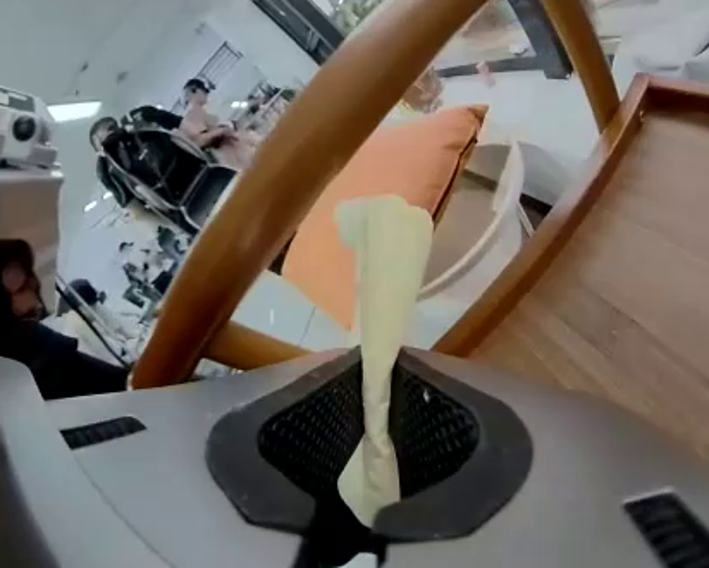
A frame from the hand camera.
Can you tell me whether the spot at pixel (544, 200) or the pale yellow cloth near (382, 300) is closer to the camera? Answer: The pale yellow cloth near (382, 300)
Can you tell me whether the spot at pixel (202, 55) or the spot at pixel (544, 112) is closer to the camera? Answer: The spot at pixel (544, 112)
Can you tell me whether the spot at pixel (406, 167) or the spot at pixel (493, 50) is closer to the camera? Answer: The spot at pixel (406, 167)
